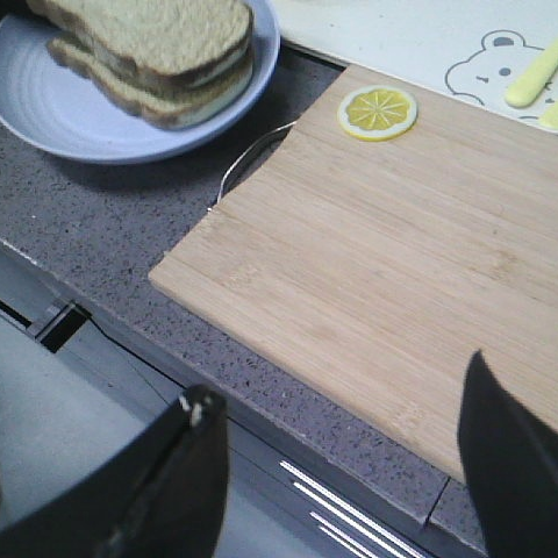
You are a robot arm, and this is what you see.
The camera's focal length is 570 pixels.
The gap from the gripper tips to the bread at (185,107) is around 0.368 metres.
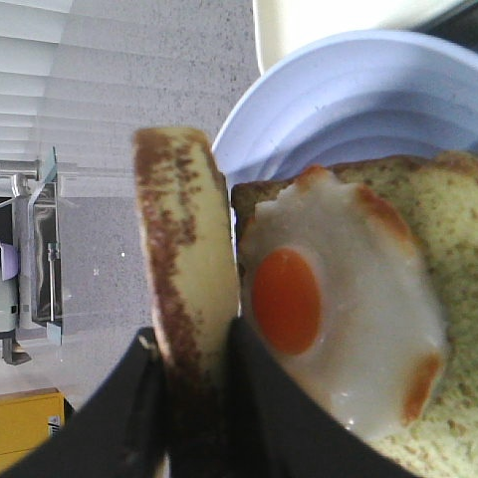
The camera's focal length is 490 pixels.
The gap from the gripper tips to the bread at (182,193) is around 0.044 metres.
